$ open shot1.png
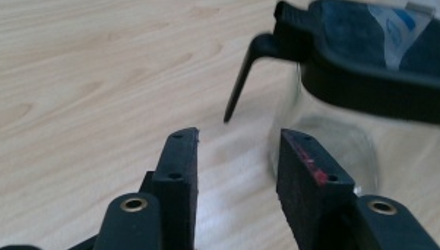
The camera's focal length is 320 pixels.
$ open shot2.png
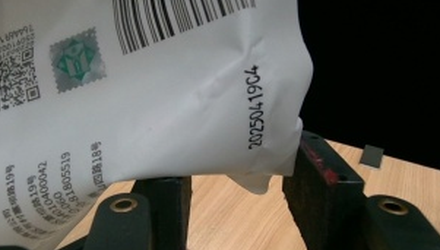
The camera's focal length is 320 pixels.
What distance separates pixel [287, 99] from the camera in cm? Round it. 7
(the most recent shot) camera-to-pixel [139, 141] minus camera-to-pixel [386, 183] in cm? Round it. -25
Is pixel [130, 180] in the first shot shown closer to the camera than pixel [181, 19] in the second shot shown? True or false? false
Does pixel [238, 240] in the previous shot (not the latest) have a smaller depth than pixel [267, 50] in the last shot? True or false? false
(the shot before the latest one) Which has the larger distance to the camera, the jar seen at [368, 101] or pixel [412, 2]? pixel [412, 2]
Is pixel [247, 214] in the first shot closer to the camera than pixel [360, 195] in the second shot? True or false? false
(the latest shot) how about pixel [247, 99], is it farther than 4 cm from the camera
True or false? true
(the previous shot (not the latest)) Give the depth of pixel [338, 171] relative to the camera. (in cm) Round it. 8
